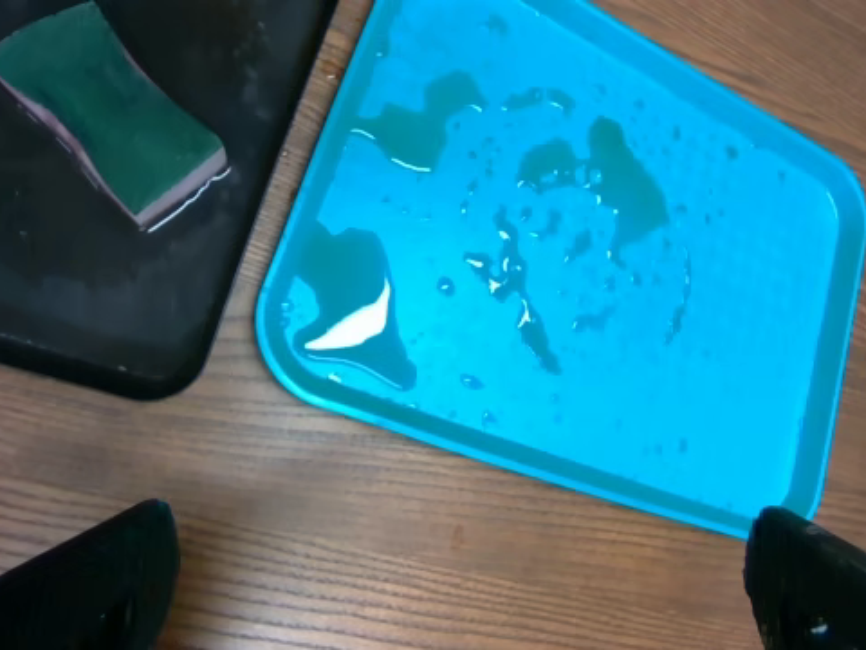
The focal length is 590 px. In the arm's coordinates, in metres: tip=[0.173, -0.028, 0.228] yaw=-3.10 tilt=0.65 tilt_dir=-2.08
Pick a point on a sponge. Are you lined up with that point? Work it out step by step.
Sponge: pixel (148, 154)
Spot straight below the gripper: (297, 424)
Offset right in the image ≈ -0.075 m
Offset up in the image ≈ 0.129 m
Image right, in the arm's axes = (cos(yaw), sin(yaw)) = (cos(-3.10), sin(-3.10)) = (-0.999, -0.042)
Image up, in the arm's axes = (-sin(yaw), cos(yaw)) = (0.042, -0.999)
Move = offset right · image right + offset up · image up = -0.075 · (-0.999, -0.042) + 0.129 · (0.042, -0.999) = (0.080, -0.126) m
New position = tip + move = (0.173, -0.028) + (0.080, -0.126) = (0.253, -0.154) m
Length of the move = √(0.080² + (-0.126)²) = 0.149 m
Lined up (within 0.02 m)? 0.149 ≥ 0.02, so no
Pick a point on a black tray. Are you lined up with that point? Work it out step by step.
Black tray: pixel (29, 282)
Spot straight below the gripper: (297, 424)
Offset right in the image ≈ -0.126 m
Offset up in the image ≈ 0.069 m
Image right, in the arm's axes = (cos(yaw), sin(yaw)) = (cos(-3.10), sin(-3.10)) = (-0.999, -0.042)
Image up, in the arm's axes = (-sin(yaw), cos(yaw)) = (0.042, -0.999)
Move = offset right · image right + offset up · image up = -0.126 · (-0.999, -0.042) + 0.069 · (0.042, -0.999) = (0.129, -0.064) m
New position = tip + move = (0.173, -0.028) + (0.129, -0.064) = (0.302, -0.092) m
Length of the move = √(0.129² + (-0.064)²) = 0.144 m
Lined up (within 0.02 m)? 0.144 ≥ 0.02, so no
